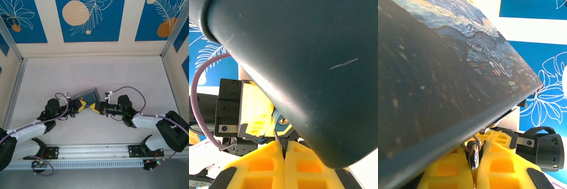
Checking: how far is the spot at pixel <266, 146> from my camera right now? Report lengths in cm.
Answer:
Around 8.3 cm
Let me know the depth of the spot at pixel <320, 167>. Report lengths in cm.
Answer:
Around 6.8 cm
Order the spot at pixel <192, 36> and the spot at pixel <294, 90> by distance to the camera: which is closest?
Answer:
The spot at pixel <294, 90>
Please verify whether the lens is less than 20 cm from the spot at pixel <214, 169>. (Y/N)
Answer:
N
how far is the spot at pixel <294, 90> from the spot at pixel <216, 87> in real life
Report lengths in cm.
Answer:
Around 68.7 cm
From this vantage point, how far off is the spot at pixel <216, 87>? Report lengths in cm.
Answer:
Around 66.4 cm
